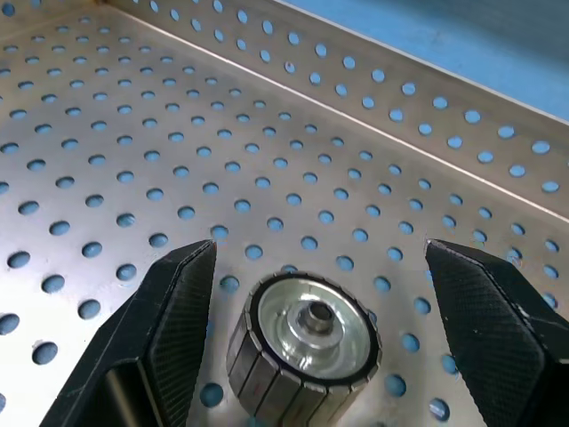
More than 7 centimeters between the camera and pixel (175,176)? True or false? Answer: True
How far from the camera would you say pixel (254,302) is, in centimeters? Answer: About 9.2 centimeters
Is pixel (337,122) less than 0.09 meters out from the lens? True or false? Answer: False
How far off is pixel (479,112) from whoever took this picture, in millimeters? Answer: About 153 millimeters
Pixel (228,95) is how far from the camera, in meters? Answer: About 0.176 meters
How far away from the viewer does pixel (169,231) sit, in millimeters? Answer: About 125 millimeters
